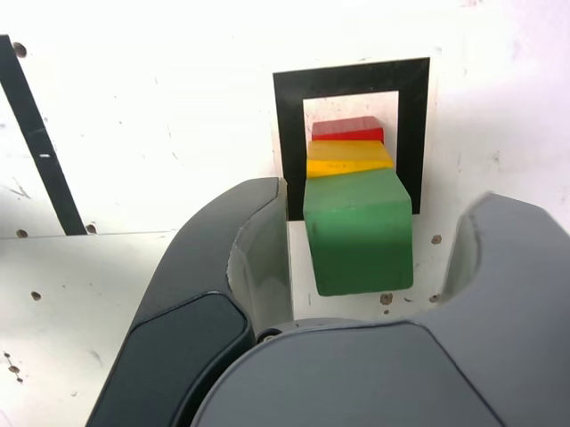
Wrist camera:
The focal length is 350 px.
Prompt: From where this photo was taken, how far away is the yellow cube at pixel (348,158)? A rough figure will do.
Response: About 17 cm.

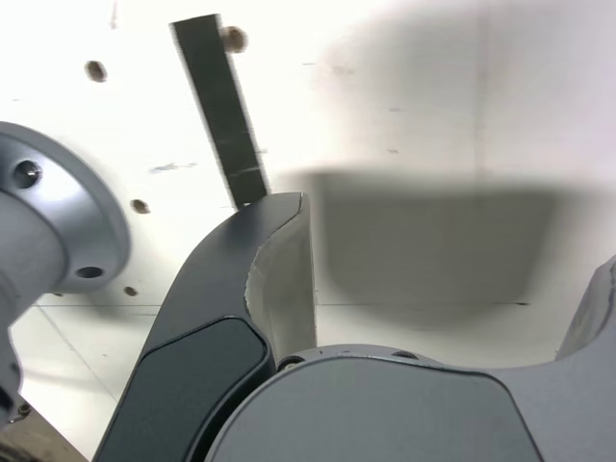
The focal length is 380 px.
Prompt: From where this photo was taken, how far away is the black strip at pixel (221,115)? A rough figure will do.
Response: About 16 cm.

